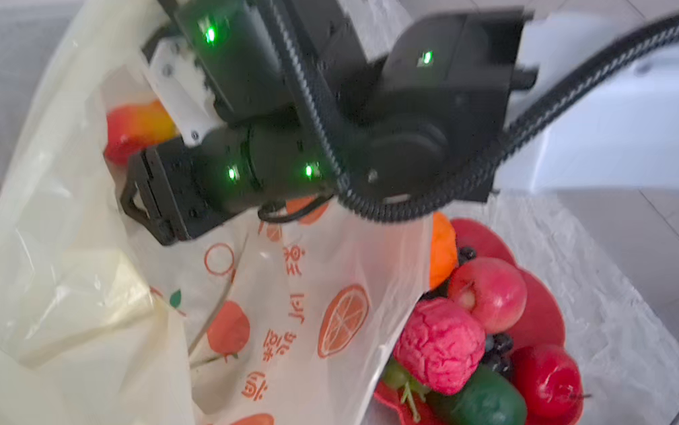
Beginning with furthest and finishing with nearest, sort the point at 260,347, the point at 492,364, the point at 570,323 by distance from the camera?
the point at 570,323 → the point at 492,364 → the point at 260,347

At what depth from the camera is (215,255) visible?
405 mm

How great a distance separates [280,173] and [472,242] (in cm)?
31.0

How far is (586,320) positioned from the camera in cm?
60.2

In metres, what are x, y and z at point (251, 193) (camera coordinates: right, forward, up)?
(-0.060, 0.295, 0.011)

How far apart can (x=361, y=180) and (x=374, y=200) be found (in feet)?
0.04

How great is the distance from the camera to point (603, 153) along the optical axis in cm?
21.2

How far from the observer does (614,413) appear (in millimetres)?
543

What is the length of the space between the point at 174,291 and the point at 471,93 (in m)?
0.28

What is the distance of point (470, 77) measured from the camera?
211mm

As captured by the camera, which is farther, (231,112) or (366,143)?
(231,112)

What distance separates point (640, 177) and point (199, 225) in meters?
0.24

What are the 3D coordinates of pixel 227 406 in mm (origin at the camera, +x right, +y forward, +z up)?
(-87, 326, -141)

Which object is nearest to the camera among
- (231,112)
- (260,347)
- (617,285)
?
(231,112)

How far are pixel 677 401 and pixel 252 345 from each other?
0.54 meters

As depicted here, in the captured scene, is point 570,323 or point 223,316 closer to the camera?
point 223,316

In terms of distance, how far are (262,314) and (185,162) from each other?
13.9cm

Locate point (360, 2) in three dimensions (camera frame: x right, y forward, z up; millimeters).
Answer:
(23, 771, 302)

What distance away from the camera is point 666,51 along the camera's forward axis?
200 mm

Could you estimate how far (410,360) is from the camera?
36.9 cm

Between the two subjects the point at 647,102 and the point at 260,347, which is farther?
the point at 260,347

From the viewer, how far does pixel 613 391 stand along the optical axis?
22.12 inches

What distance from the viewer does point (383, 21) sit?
2.534 ft
